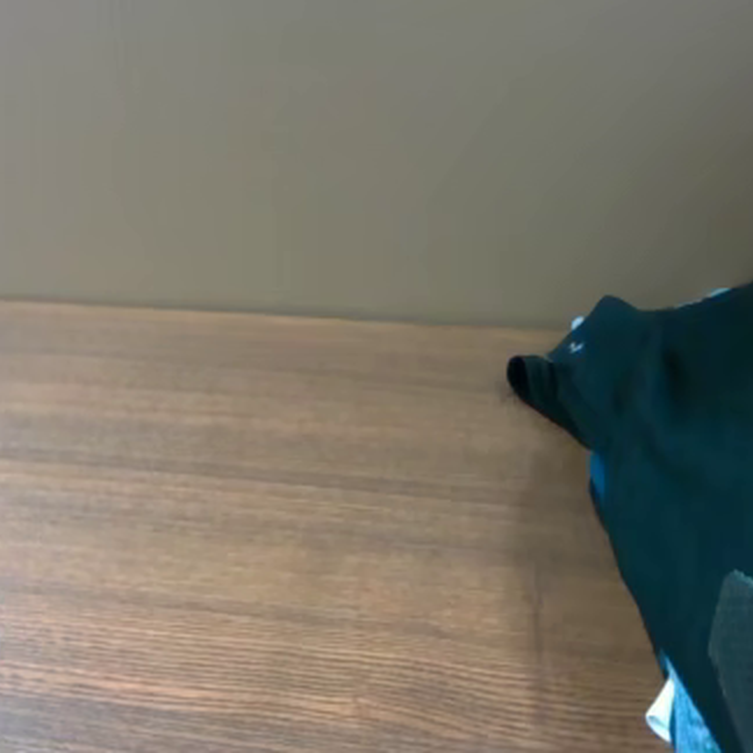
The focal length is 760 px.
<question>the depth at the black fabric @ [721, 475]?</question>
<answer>Around 36.8 cm</answer>
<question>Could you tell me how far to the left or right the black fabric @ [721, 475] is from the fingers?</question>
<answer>17.1 cm to the right</answer>
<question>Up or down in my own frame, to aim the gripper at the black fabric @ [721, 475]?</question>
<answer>Down</answer>
